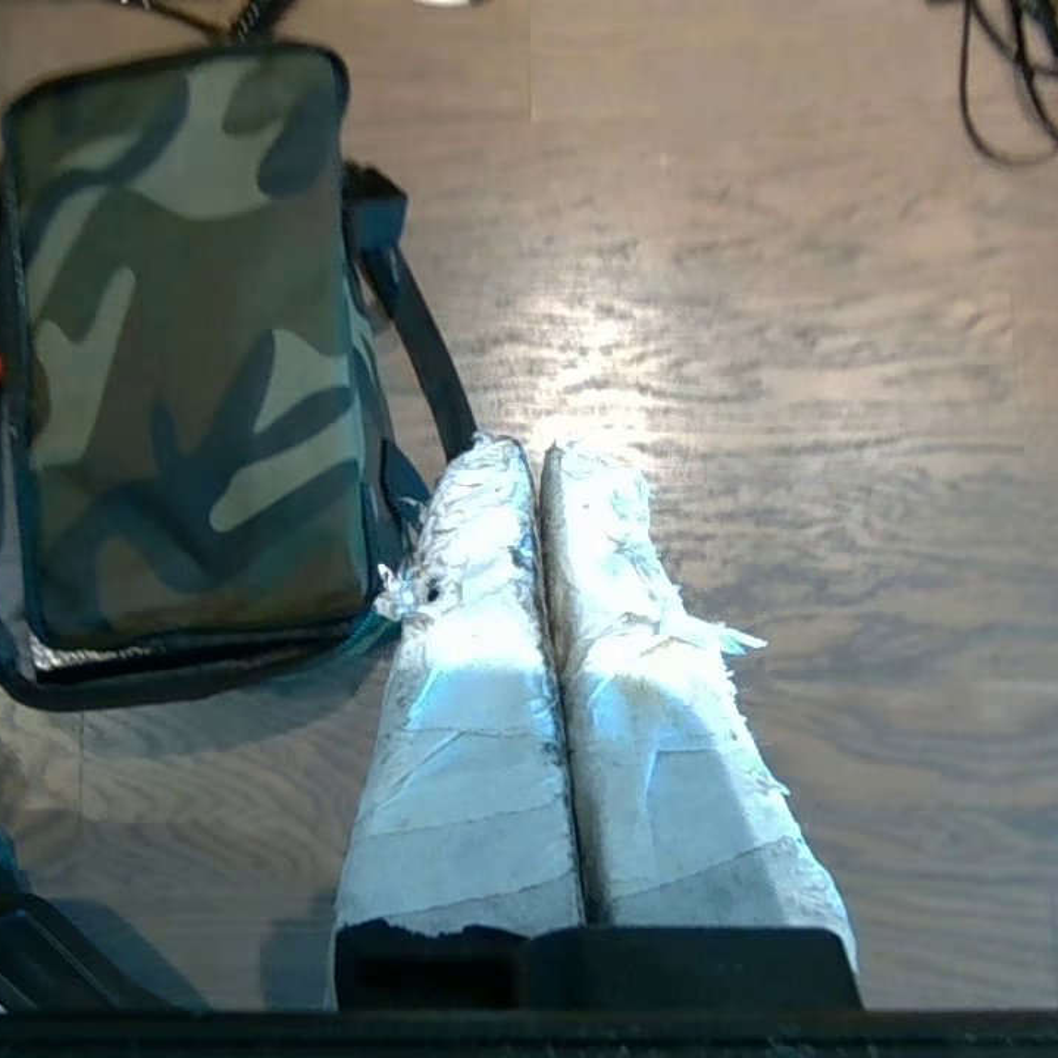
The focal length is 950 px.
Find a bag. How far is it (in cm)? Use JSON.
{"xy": [144, 413], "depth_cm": 44.6}
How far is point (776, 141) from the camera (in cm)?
61.7
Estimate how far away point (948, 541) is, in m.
0.582
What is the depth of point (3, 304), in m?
0.471
